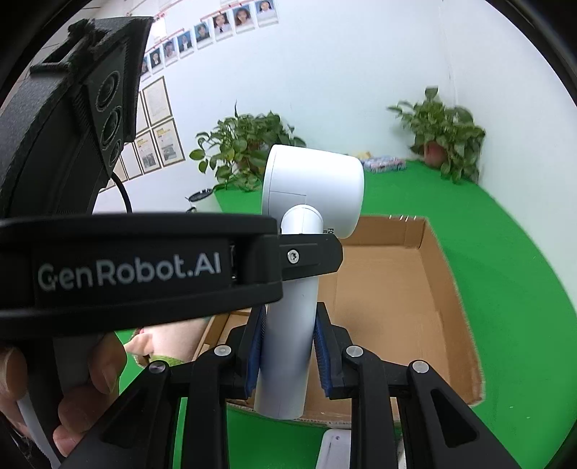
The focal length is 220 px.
Q: Guess how far the box located at (397, 296) is from the lens. Tell me briefly.
A: Roughly 32.8 cm.
Q: What depth would a depth sensor at the camera report for the spot at pixel (332, 372)? Answer in a sentence.
A: I'd say 7.3 cm.
Q: Measure how much further back the spot at pixel (316, 70) is relative to the spot at pixel (303, 209). Tell me briefly.
A: 67.4 cm, approximately.
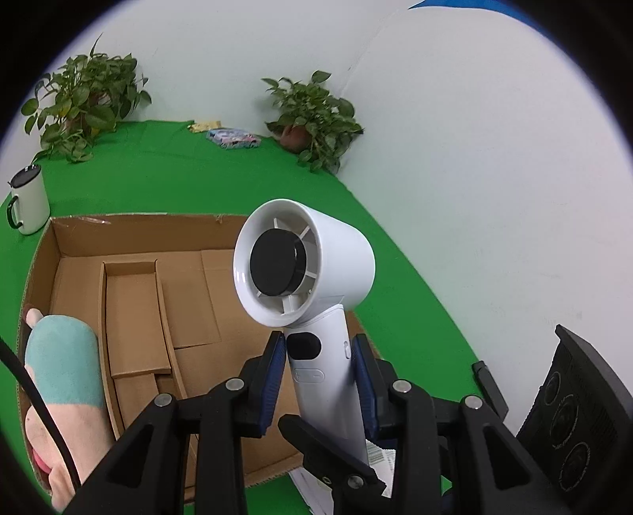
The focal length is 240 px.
Q: Guess how far the small colourful packet located at (234, 139) is from the lens. Tell me briefly.
A: Roughly 70.8 cm.
Q: What depth would a depth sensor at the camera report for the smaller cardboard insert located at (135, 317)? Answer in a sentence.
A: I'd say 20.2 cm.
Q: Measure how much further back the spot at pixel (306, 472) is relative to the spot at pixel (275, 224). Tell me briefly.
A: 8.4 cm, approximately.
